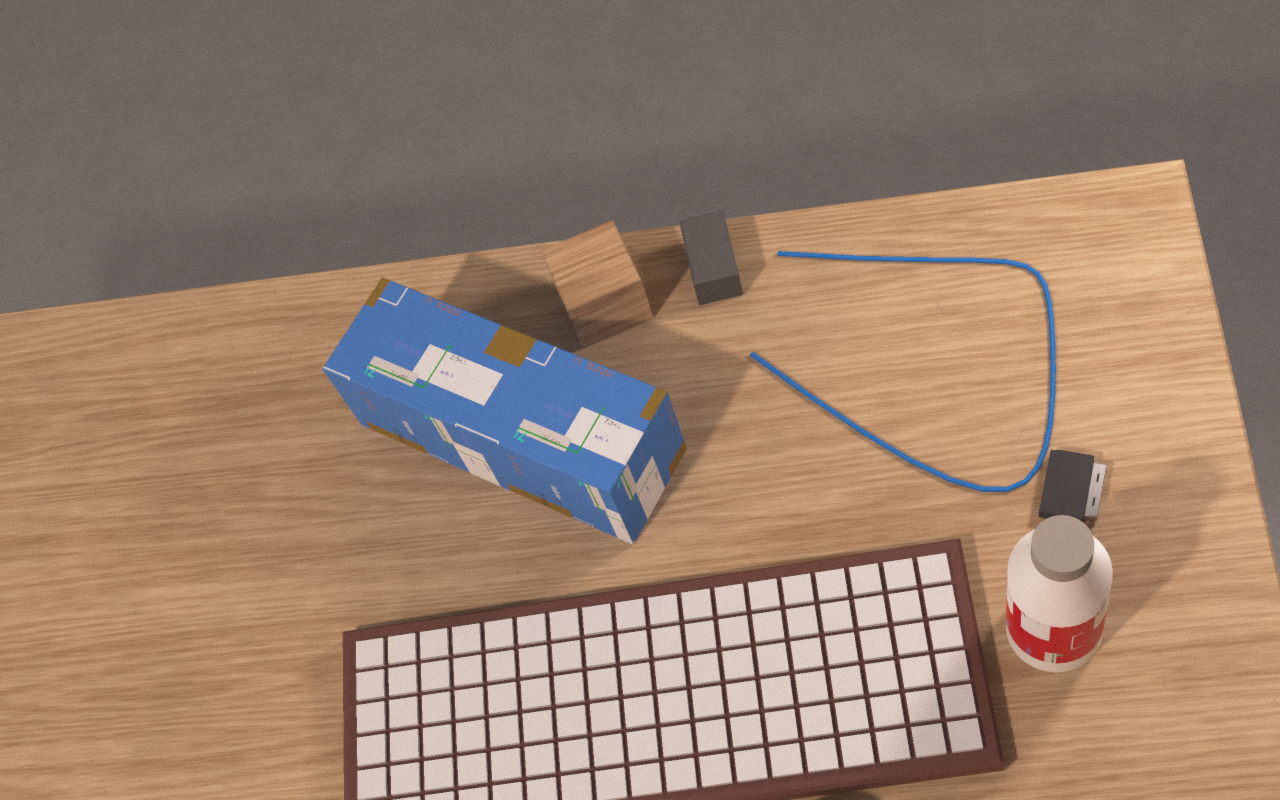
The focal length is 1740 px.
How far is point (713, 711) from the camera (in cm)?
94.2
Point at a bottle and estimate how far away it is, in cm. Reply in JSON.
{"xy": [1057, 595], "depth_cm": 85.7}
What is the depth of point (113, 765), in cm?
100.6
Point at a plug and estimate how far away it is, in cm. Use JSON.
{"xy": [1072, 486], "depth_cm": 97.4}
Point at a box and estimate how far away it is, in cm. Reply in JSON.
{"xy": [509, 408], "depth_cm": 98.3}
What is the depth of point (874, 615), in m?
0.951
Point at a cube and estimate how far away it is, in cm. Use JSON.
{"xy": [598, 283], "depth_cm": 104.5}
